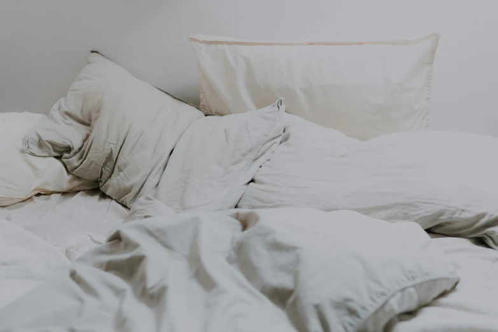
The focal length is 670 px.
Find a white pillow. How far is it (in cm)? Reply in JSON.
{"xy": [321, 82], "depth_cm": 183.4}
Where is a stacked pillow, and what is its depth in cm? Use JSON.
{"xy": [152, 142], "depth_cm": 178.5}
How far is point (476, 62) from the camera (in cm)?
194.1
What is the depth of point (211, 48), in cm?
193.2
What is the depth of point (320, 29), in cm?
200.2
